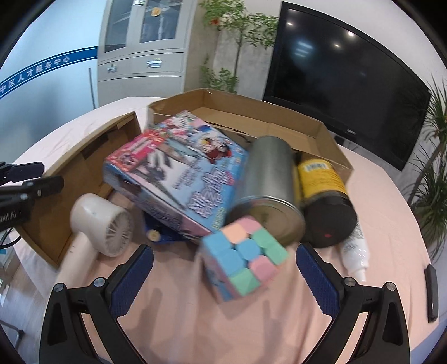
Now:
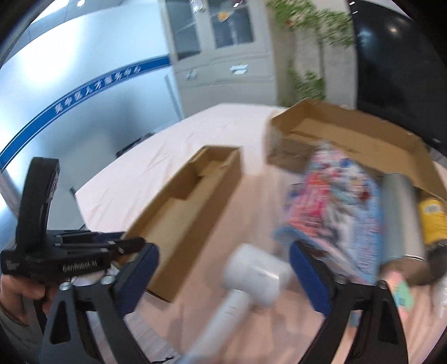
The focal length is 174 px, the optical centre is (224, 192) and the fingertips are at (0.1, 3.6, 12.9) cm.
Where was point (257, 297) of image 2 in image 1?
[89, 237]
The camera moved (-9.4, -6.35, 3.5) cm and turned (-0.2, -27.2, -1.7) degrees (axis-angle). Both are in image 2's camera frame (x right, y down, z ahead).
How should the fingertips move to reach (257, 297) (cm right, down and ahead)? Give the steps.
Match in image 1: (89, 237)
Lens distortion: too large to triangulate
Depth by eye ≈ 16.1 cm
Right of the camera ≈ 3.5 cm
Down from the camera ≈ 11.4 cm
Offset = (right, down, depth) − fingertips = (3.5, 11.4, 16.1) − (0.1, 3.6, 12.9) = (3.4, 7.8, 3.2) cm
Between the fingers? no
